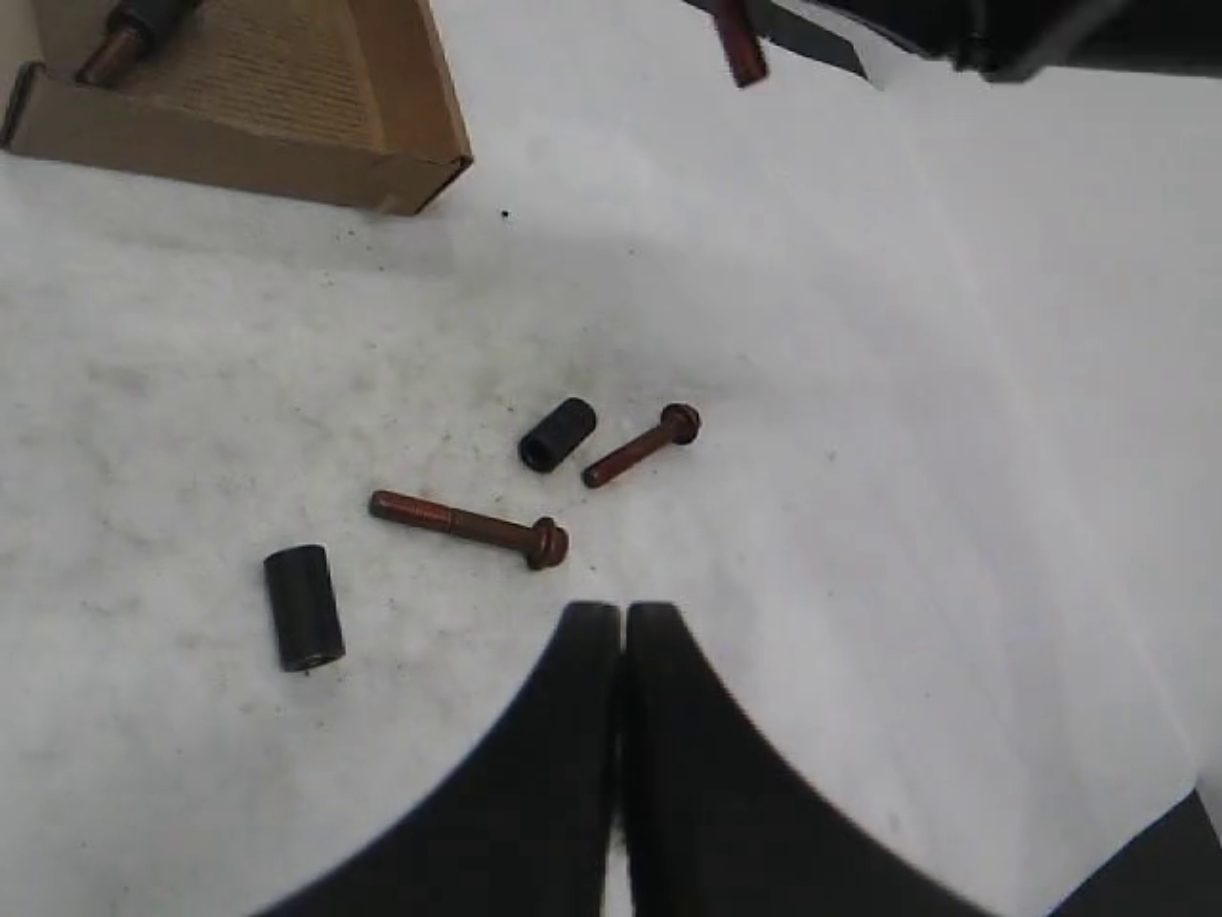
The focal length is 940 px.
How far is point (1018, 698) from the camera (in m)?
0.548
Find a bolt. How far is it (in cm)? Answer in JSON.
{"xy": [541, 543], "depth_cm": 34.8}
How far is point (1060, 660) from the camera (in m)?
0.600
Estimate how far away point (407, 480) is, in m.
0.338
